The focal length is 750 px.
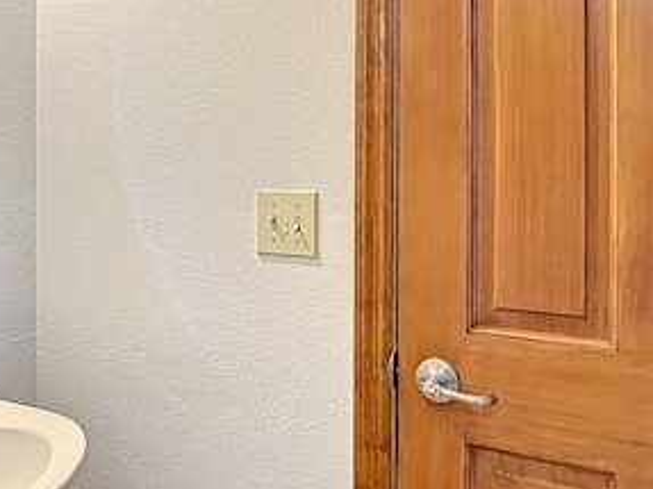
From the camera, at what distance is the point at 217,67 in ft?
4.13

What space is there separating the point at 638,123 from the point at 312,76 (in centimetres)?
48

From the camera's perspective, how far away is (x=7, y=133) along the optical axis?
54.8 inches

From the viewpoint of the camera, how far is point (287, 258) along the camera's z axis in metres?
1.24

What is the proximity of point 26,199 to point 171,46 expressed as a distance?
437 mm

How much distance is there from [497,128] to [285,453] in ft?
2.10

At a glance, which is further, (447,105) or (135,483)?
(135,483)

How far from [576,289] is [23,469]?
2.88 feet

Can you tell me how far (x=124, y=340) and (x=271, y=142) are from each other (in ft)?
1.60

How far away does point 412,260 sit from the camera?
1133 mm

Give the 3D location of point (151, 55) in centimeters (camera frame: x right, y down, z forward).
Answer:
(-32, -34, 132)

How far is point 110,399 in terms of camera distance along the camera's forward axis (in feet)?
4.76

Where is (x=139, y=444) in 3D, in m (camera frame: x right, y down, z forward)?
(-0.35, 0.36, 1.43)

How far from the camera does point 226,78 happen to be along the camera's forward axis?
1252 millimetres

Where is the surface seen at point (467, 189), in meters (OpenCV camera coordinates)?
(0.20, -0.08, 1.08)

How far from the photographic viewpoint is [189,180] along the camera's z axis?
4.31 ft

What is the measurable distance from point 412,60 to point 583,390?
51 cm

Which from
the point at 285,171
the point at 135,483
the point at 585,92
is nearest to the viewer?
the point at 585,92

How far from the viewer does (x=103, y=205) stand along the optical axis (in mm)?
1406

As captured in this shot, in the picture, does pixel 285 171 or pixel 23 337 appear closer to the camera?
pixel 285 171

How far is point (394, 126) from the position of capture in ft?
3.66

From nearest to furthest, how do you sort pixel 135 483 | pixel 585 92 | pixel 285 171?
1. pixel 585 92
2. pixel 285 171
3. pixel 135 483

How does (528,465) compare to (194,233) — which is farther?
(194,233)
